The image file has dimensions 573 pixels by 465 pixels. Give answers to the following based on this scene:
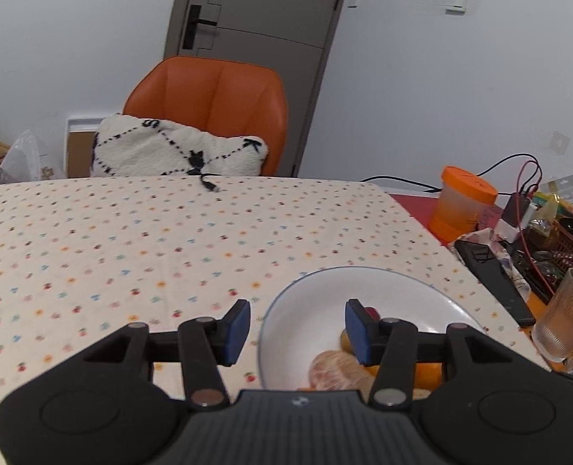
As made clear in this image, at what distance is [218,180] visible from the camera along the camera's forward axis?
45.3 cm

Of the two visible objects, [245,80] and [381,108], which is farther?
[381,108]

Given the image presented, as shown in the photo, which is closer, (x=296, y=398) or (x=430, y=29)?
(x=296, y=398)

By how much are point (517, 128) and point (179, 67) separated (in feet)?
3.224

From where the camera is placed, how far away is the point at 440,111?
0.924 metres

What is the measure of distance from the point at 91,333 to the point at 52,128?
157.1 centimetres

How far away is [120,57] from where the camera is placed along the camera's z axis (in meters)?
1.166

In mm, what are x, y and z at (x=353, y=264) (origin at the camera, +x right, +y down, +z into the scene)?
(74, 35, 342)

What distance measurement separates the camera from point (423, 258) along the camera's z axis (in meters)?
0.386

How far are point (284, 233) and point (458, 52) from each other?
3.114 ft

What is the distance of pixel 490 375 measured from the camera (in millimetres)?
57

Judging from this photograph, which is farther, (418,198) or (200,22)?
(200,22)

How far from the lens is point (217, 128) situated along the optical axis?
2.728 feet

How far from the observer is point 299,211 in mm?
421

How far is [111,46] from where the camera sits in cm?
111.5

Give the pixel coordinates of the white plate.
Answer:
(302, 309)

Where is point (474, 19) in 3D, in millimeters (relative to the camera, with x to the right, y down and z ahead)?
(614, -713, 714)

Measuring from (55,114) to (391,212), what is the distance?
1605 mm
